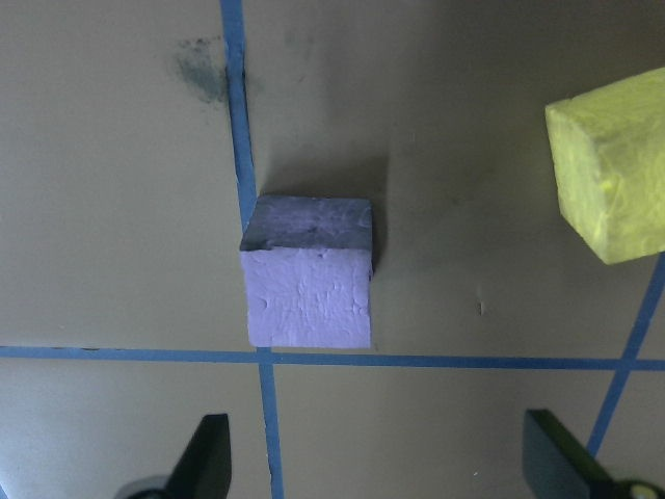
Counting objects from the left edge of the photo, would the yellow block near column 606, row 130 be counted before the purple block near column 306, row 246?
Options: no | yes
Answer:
no
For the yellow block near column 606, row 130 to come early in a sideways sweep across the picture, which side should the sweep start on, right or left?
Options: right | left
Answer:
right
